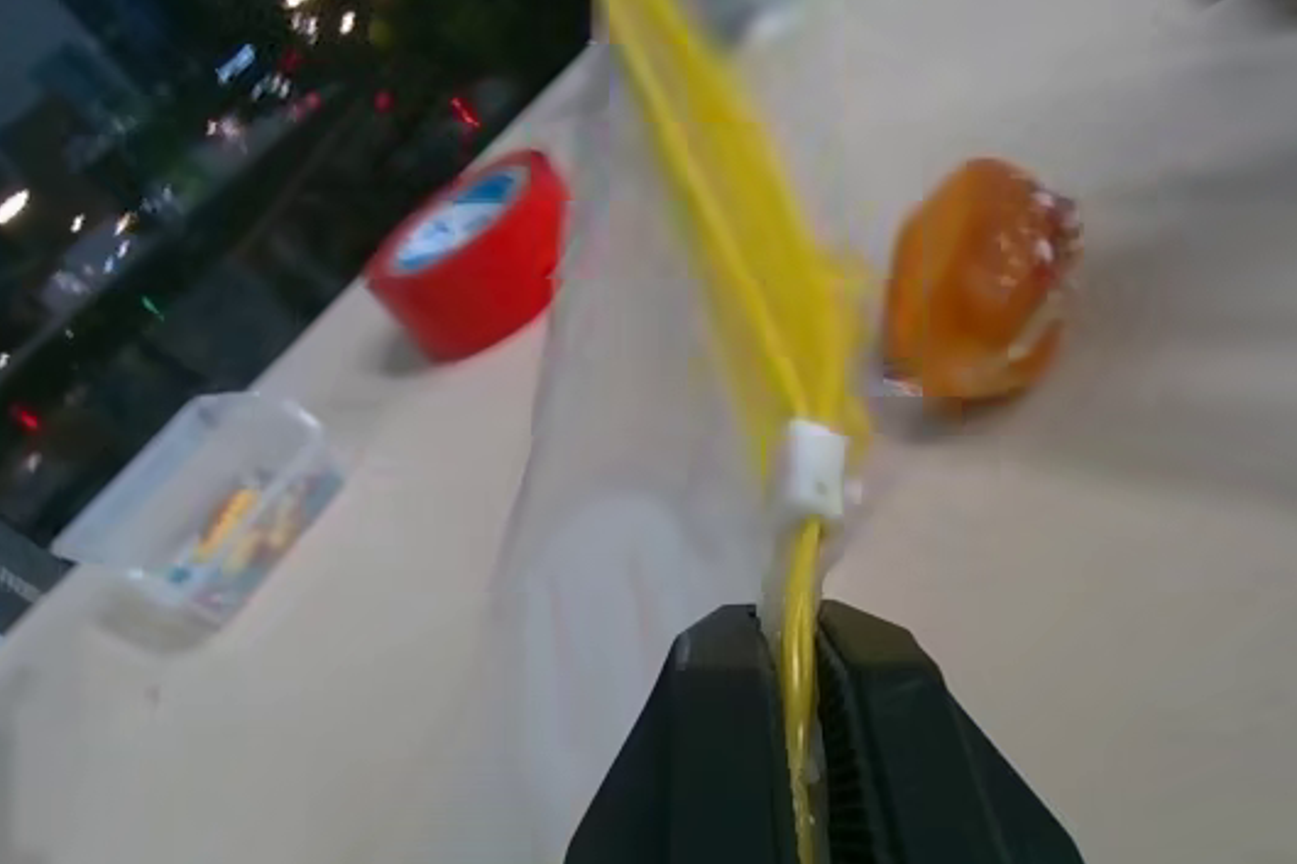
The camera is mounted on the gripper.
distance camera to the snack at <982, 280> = 22.5 centimetres
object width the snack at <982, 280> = 4.5 centimetres
